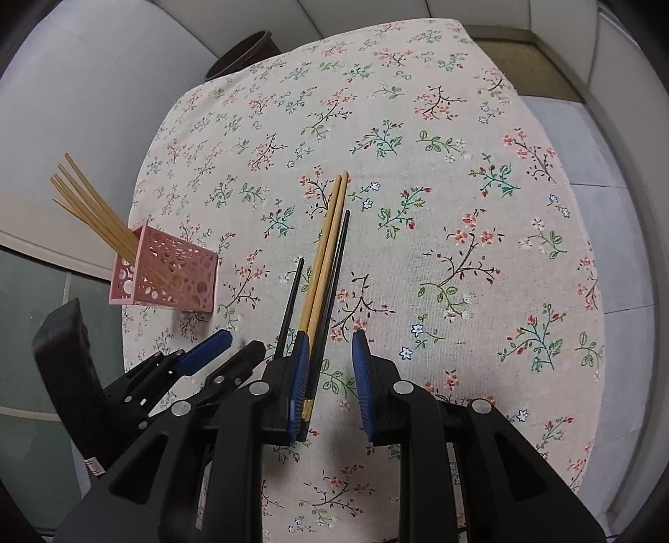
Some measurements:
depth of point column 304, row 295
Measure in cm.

21.5 centimeters.

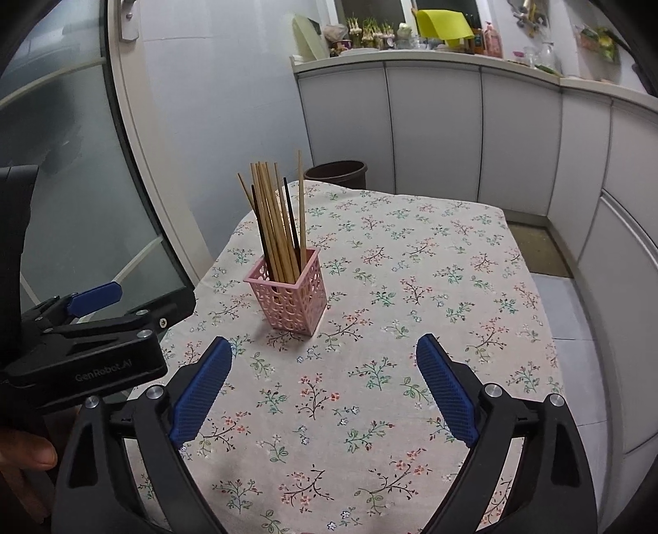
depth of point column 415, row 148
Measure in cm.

95.6 centimeters.

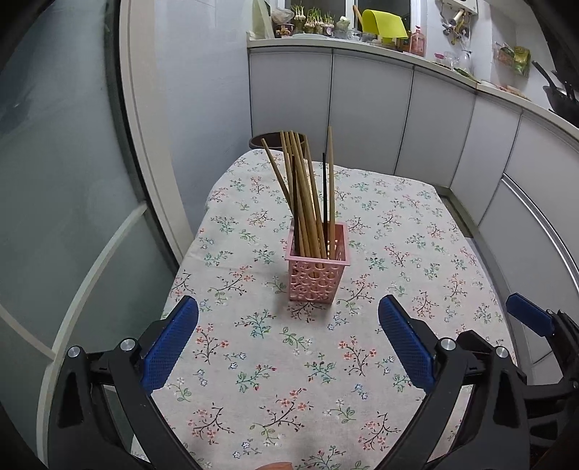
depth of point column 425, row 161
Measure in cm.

102.9 centimeters.

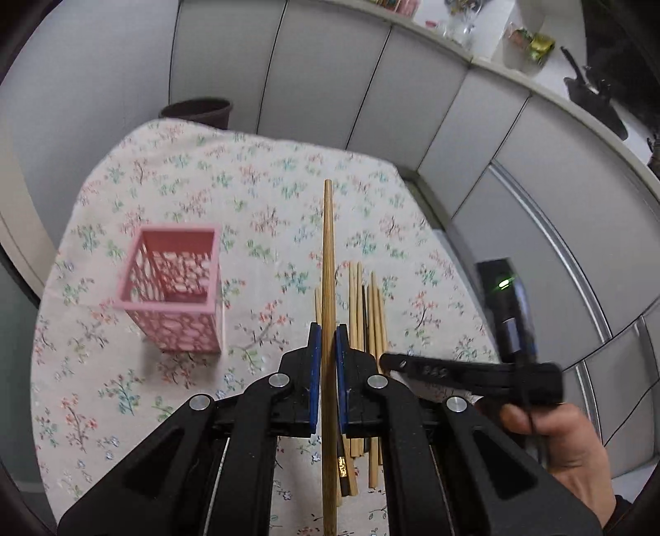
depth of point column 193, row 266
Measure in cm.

21.1 centimeters.

